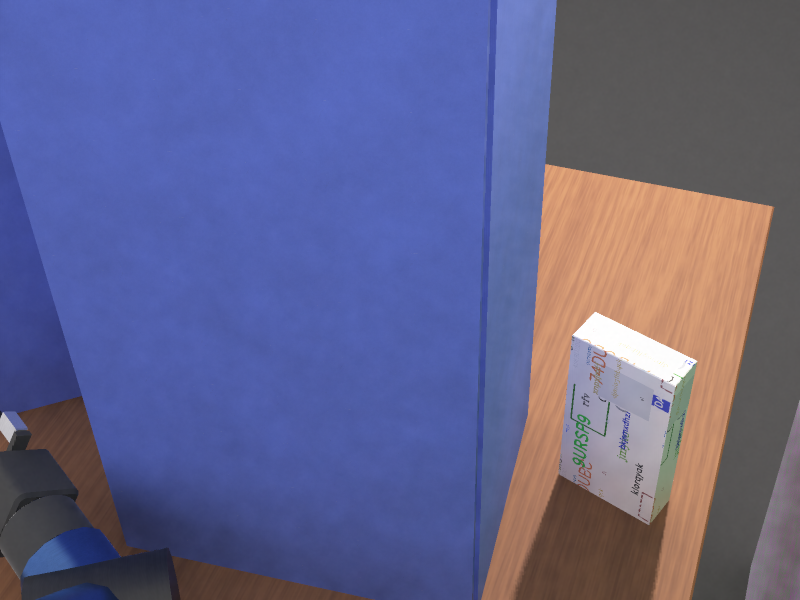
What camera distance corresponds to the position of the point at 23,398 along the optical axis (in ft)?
3.802

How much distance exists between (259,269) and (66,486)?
0.323 metres

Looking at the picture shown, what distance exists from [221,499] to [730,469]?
1.215 metres

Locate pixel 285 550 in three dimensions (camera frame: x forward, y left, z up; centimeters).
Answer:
(99.1, 9.5, -20.7)

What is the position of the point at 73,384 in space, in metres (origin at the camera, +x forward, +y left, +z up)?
(1.169, 0.319, -0.082)

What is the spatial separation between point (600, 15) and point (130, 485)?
237.0cm

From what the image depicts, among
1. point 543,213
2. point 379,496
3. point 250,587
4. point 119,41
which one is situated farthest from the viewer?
point 543,213

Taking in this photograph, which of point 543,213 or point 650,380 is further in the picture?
point 543,213

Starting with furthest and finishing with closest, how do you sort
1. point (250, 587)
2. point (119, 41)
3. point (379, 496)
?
point (250, 587) > point (379, 496) > point (119, 41)

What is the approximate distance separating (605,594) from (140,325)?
0.450 metres

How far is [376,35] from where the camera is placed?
63.8 cm

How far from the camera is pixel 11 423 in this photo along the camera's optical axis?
3.273 feet

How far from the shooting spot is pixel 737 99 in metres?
2.762

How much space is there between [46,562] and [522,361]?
16.41 inches

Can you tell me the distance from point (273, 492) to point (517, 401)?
0.759 feet

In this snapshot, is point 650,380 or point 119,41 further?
point 650,380

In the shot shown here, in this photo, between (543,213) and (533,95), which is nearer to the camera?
(533,95)

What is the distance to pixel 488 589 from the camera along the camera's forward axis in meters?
1.010

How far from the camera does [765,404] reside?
206.6 cm

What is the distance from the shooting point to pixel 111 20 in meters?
0.677

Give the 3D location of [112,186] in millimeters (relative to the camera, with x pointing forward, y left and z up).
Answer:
(764, 183, 72)

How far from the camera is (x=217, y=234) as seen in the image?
76.8 cm

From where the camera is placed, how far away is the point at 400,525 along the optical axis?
0.925 meters
